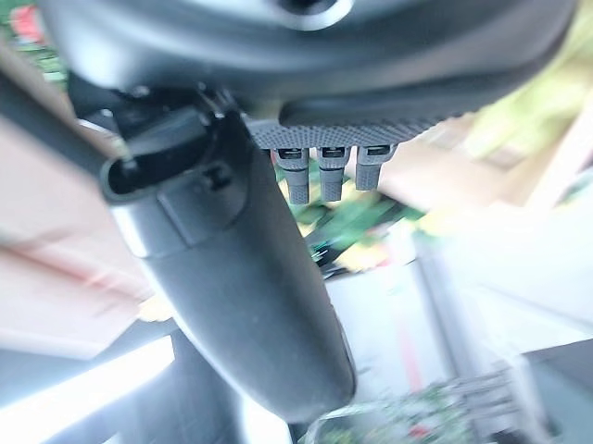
Which is nearer to the camera, would you say: the spot at <241, 317> or the spot at <23, 271>? -> the spot at <241, 317>
How far does the camera sit from the spot at <549, 41>? -> about 4.9 cm
closer one? the spot at <38, 300> / the spot at <306, 385> -> the spot at <306, 385>
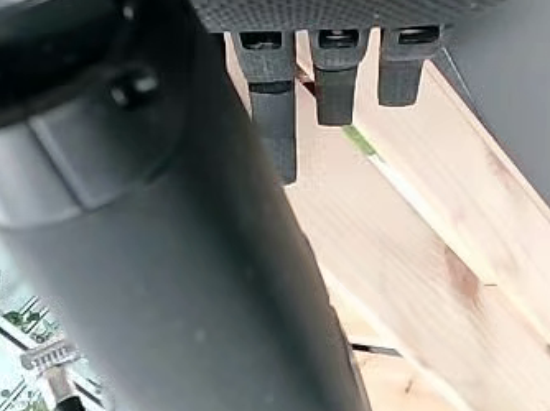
Which is nearer to the camera, would you say: the spot at <545, 86> or the spot at <186, 355>? -> the spot at <186, 355>
How far does the camera sit from the spot at <506, 410>? -> about 28.5 cm
closer one? the spot at <536, 301> / the spot at <290, 7> -> the spot at <290, 7>
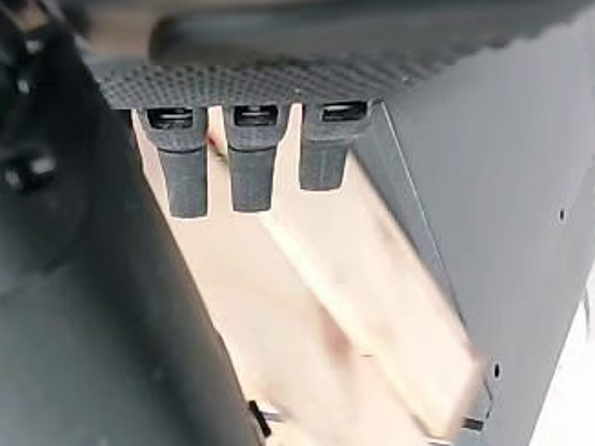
Which is nearer to the camera, would you say: the spot at <290, 0> or the spot at <428, 130>? -> the spot at <290, 0>
How far does the camera sit from the spot at <379, 70>? -> about 7.7 cm
closer one? the spot at <390, 321> / the spot at <142, 263> -> the spot at <142, 263>
